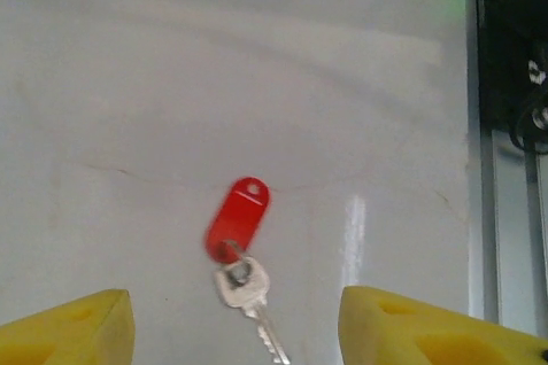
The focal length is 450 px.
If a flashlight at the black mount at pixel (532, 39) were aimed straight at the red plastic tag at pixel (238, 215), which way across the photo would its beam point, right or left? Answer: left
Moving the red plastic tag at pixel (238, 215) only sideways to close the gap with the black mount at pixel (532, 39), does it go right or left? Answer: right
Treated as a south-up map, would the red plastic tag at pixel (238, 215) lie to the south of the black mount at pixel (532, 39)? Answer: no
